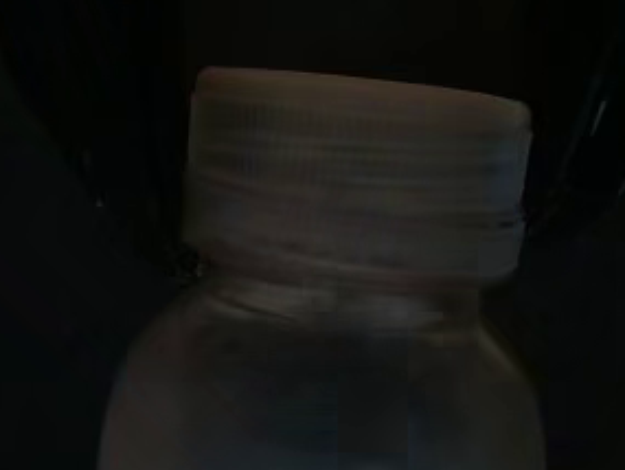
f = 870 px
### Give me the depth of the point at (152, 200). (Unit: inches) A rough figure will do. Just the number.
3

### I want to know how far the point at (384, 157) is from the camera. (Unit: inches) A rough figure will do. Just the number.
3

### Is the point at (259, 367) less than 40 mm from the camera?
nope

